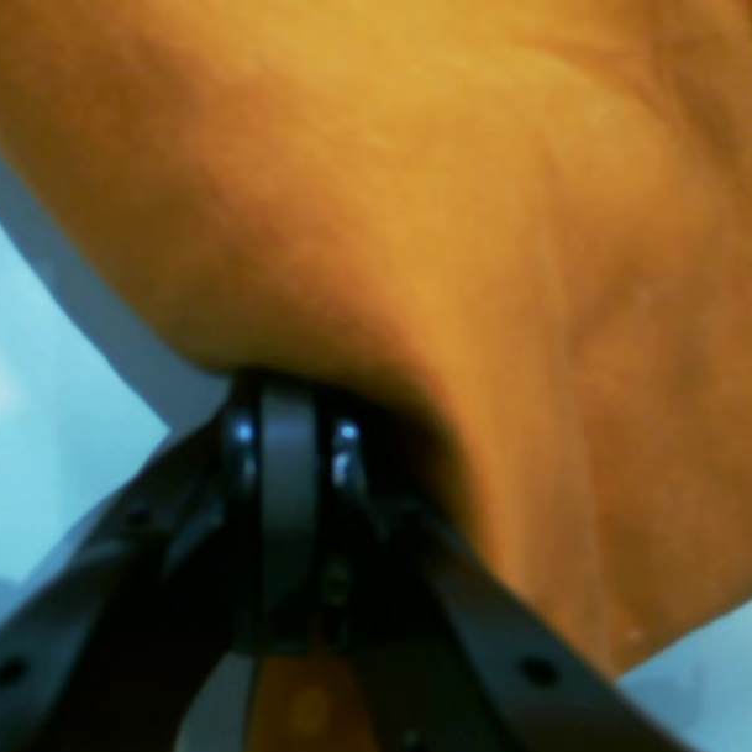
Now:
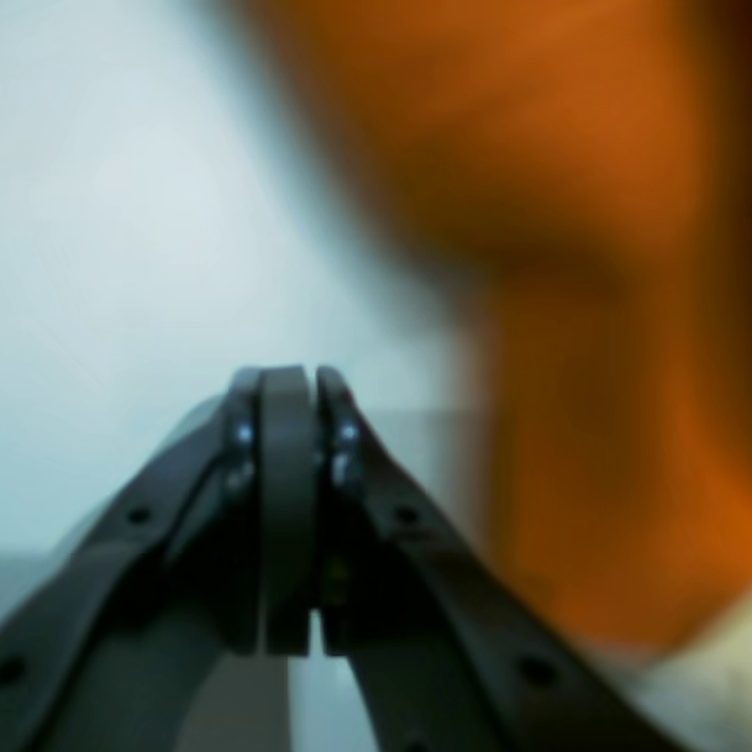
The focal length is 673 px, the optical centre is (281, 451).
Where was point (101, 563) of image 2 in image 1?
on the gripper
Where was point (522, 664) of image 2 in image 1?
on the gripper
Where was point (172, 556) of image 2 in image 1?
on the gripper
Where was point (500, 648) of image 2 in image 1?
on the gripper
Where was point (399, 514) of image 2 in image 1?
on the gripper
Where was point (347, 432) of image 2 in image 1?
on the gripper
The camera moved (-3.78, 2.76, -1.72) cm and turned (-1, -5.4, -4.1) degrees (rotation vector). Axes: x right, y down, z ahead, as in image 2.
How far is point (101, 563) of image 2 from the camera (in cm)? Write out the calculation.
Same point in image 1: it moves with the camera, so can't triangulate
Estimated depth ≈ 7.7 cm
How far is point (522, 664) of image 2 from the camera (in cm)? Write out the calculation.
Same point in image 1: it moves with the camera, so can't triangulate
Estimated depth ≈ 6.4 cm
